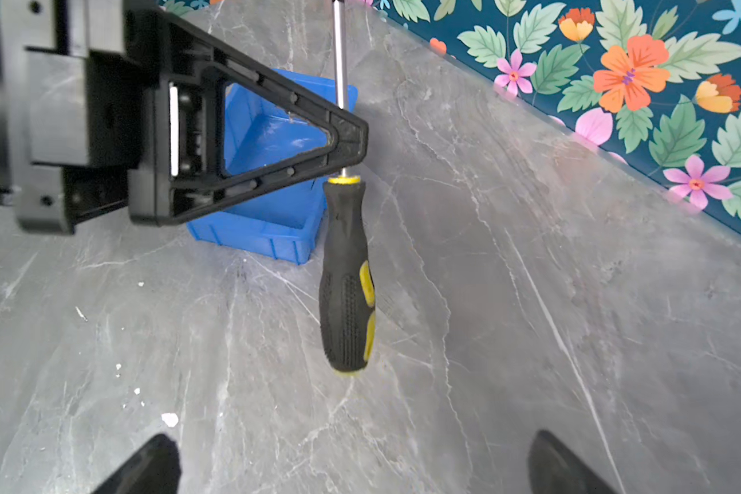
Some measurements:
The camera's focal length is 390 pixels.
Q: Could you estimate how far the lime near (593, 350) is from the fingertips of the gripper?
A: Not visible
